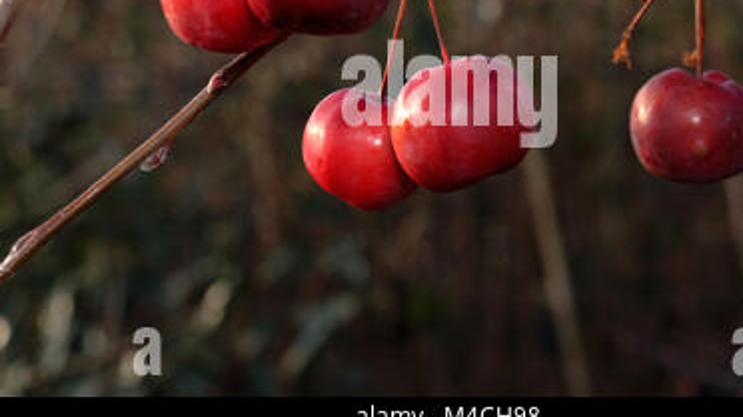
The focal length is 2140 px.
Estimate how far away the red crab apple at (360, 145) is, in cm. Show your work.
Edge pixels: (330, 93), (380, 208)
Physical size ~ 2.1 cm
Size in the image = sqrt((380 - 330)**2 + (208 - 93)**2) = 125 px
Distance = focal length * physical size / size in the image = 2140 * 2.1 / 125 = 36.0 cm
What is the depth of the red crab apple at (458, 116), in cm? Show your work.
Edge pixels: (390, 127), (526, 127)
Physical size ~ 2.2 cm
Size in the image = 526 - 390 = 136 px
Distance = focal length * physical size / size in the image = 2140 * 2.2 / 136 = 34.6 cm
